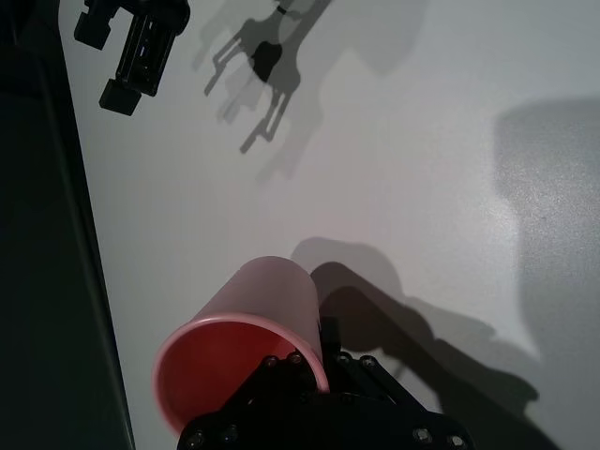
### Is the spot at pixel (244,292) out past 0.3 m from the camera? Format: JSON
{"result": false}

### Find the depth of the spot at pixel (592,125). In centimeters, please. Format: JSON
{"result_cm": 16.8}

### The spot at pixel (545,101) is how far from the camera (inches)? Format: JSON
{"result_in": 7.1}

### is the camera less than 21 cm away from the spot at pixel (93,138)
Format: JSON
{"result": false}

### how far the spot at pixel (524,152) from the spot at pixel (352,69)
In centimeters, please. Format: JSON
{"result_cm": 12.3}

